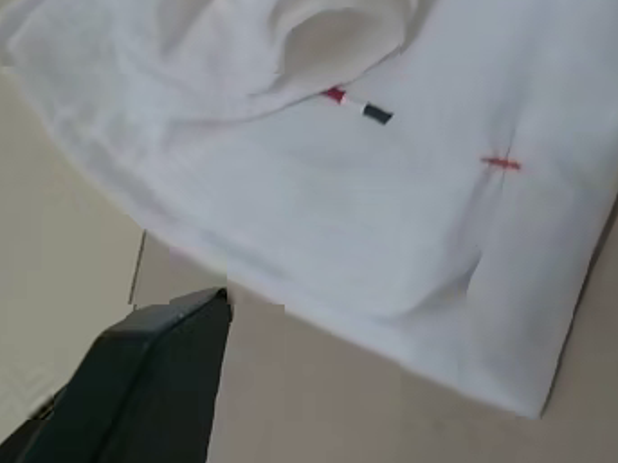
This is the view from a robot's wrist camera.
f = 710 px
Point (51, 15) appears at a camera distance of 33.2 cm.
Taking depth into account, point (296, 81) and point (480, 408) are 10.6 cm apart.
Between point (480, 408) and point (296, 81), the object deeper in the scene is point (296, 81).
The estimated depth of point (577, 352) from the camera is 14.2 cm.
